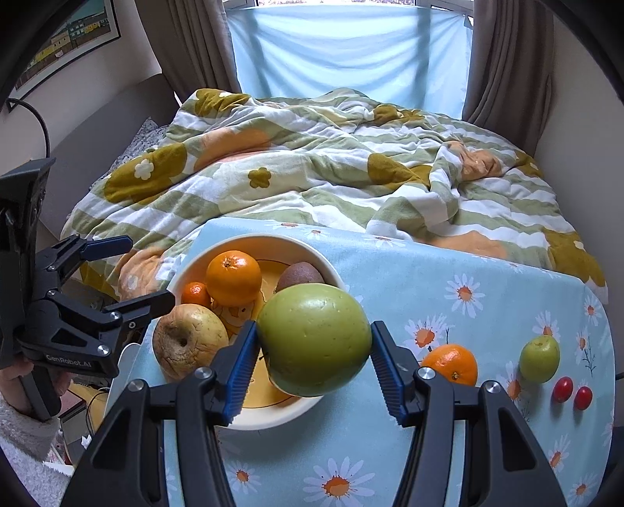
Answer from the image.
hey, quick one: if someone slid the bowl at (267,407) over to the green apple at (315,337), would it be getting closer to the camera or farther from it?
Closer

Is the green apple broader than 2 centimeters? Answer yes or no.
Yes

